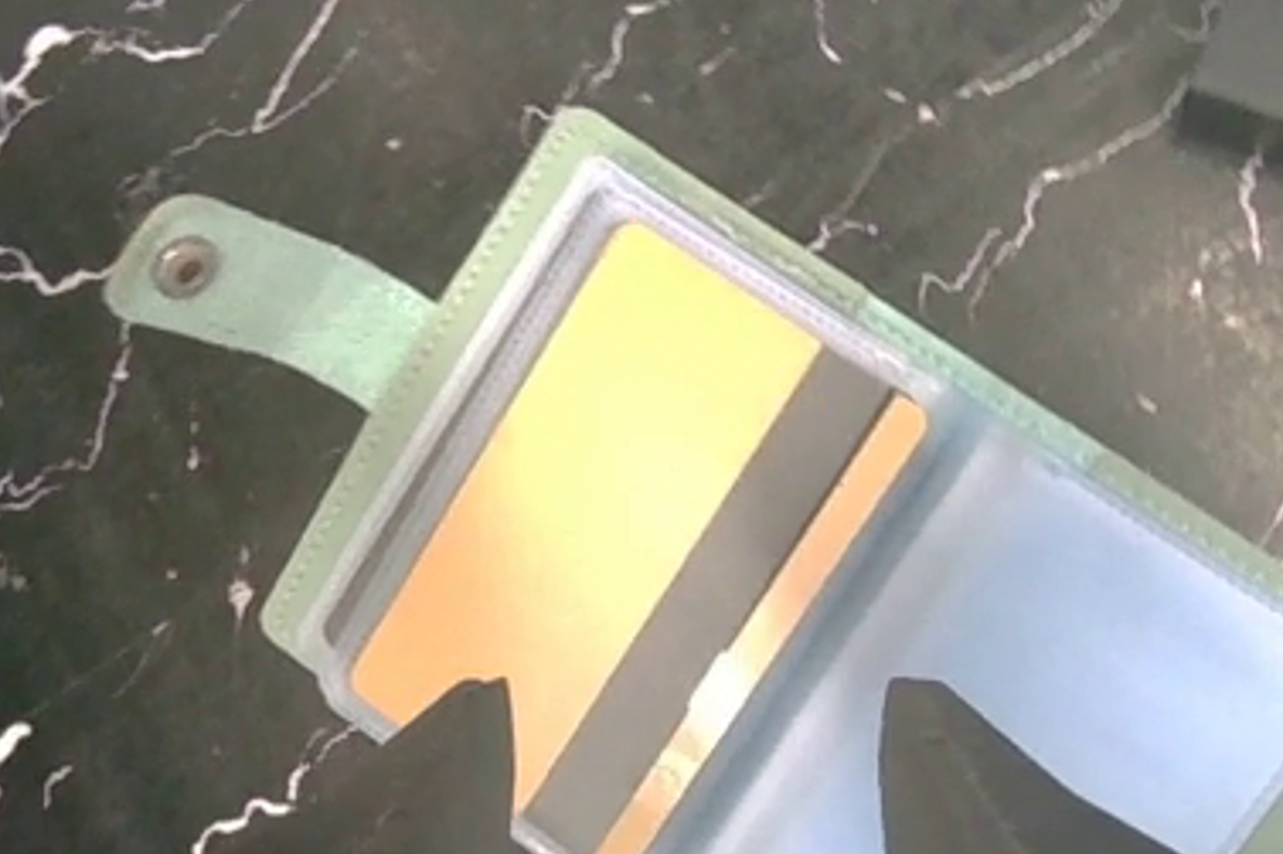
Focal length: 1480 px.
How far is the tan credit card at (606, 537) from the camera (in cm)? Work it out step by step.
True size ≈ 5.4 cm
Endpoints: (480, 451), (778, 654)
Apparent size = sqrt((778 - 480)^2 + (654 - 451)^2) = 361 px
Depth = focal length * true size / apparent size = 1480 * 5.4 / 361 = 22.1 cm
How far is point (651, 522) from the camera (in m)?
0.219
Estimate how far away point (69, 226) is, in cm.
26.5
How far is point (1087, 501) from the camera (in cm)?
20.5
